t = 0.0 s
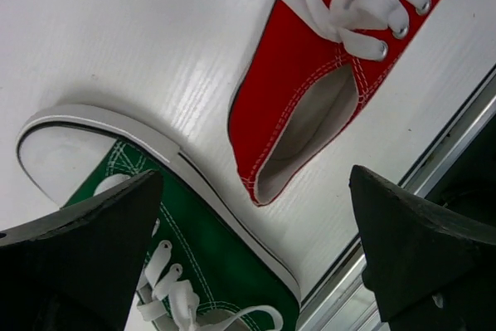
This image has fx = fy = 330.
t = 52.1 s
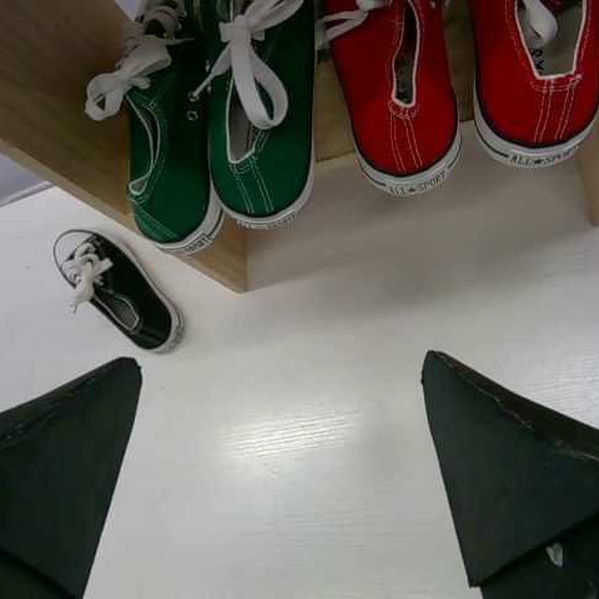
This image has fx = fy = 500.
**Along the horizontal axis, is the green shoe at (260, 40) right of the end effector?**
no

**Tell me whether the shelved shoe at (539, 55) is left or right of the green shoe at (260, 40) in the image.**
right

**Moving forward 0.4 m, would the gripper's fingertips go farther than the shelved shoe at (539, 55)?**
yes

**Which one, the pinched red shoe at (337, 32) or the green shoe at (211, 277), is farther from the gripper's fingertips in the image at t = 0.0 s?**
the green shoe

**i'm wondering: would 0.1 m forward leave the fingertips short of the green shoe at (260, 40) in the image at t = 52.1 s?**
yes

